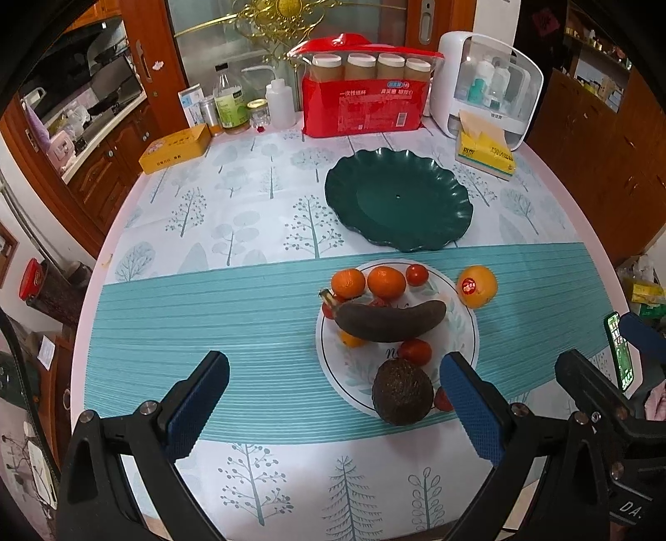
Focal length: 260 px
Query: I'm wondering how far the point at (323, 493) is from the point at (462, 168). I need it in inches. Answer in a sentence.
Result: The straight-line distance between the point at (462, 168) and the point at (323, 493) is 23.7 in.
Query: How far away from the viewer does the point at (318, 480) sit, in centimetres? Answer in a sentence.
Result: Measured from the camera, the point at (318, 480) is 21.2 cm away.
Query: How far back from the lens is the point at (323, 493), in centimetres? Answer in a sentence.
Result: The camera is separated from the point at (323, 493) by 20.3 cm.
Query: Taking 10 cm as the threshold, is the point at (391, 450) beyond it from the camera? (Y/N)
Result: Y.
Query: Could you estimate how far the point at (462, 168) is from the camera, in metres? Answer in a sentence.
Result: The point at (462, 168) sits 0.455 m from the camera.
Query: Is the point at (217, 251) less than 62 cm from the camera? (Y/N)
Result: Y.
